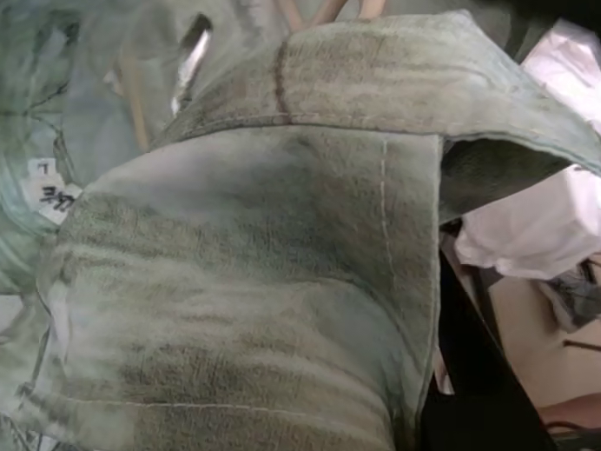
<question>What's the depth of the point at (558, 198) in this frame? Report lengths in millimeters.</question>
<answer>943 millimeters</answer>
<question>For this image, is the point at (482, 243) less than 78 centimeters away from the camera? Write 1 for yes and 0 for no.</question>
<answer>0</answer>
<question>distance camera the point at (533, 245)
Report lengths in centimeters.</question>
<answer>102.3 centimeters</answer>
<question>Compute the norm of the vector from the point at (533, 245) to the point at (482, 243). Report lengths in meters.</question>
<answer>0.105 meters</answer>
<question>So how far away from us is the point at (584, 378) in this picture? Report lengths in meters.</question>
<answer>1.737 meters</answer>
